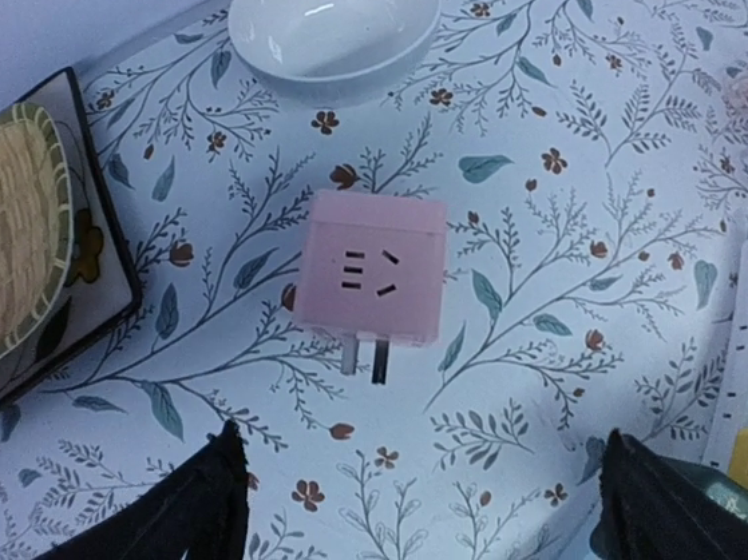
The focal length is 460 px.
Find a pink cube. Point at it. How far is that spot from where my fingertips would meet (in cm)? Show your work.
Where the fingertips would meet: pixel (424, 464), depth ~ 9.4 cm
Pink cube: pixel (371, 278), depth ~ 18.1 cm
Forward = object depth - fingertip depth = 18.1 - 9.4 = 8.7 cm
Right of the fingertips ~ -2.1 cm
Down from the fingertips ~ -3.4 cm
Straight-line distance = sqrt(forward**2 + right**2 + down**2) = sqrt(8.7**2 + (-2.1)**2 + (-3.4)**2) = 9.6 cm
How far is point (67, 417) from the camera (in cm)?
20.0
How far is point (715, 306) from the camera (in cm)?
24.7
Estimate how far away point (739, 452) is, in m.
0.183
